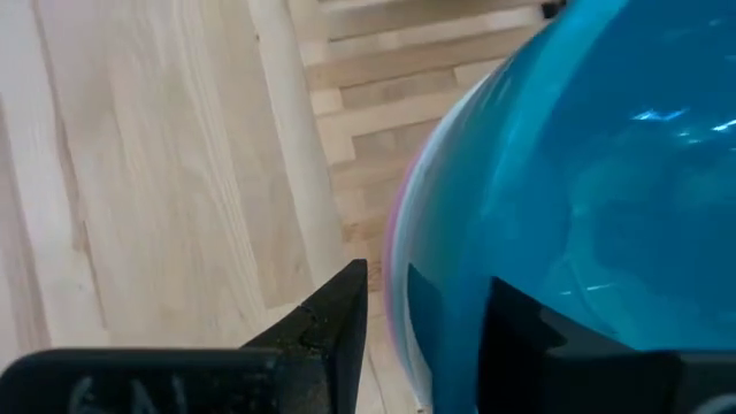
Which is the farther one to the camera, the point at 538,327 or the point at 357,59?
the point at 357,59

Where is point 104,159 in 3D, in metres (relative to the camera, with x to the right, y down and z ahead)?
(-0.245, -0.046, 0.339)

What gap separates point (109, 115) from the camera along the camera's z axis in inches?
13.44

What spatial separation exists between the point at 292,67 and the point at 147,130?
14.8cm

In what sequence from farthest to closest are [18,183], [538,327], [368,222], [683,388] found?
[18,183] > [368,222] > [538,327] > [683,388]

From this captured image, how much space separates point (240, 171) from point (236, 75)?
0.308ft

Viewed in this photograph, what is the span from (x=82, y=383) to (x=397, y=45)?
19.9cm

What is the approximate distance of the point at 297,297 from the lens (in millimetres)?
348

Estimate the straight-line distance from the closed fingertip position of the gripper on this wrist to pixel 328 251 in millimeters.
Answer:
250

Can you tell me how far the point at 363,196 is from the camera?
19.2 cm

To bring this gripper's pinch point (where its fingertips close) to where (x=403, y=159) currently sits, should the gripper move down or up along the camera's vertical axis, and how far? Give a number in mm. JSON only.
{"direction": "up", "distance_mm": 45}

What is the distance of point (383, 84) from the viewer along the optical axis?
7.76 inches

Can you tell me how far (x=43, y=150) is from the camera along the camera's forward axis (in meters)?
0.334

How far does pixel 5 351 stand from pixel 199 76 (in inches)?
11.67

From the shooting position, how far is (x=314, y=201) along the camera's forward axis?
1.165 feet

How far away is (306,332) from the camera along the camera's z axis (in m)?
0.062

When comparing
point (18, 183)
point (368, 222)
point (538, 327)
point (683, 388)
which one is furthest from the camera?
point (18, 183)

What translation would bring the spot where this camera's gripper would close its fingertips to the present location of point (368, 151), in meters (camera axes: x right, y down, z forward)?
(-0.011, -0.049, 0.085)

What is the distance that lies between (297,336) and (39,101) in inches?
16.42

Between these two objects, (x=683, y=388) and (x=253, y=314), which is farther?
(x=253, y=314)

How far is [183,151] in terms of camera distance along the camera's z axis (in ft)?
1.136

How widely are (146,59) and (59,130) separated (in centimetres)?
10.2

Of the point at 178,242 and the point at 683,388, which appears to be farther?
the point at 178,242

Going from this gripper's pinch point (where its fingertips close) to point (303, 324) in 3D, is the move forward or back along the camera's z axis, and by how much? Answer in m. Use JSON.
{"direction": "back", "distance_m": 0.044}

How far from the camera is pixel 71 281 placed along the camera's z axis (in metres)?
0.329

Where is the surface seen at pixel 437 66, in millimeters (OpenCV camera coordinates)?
(37, -78, 200)

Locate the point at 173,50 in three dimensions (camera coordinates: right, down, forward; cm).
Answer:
(-18.7, -15.2, 35.1)
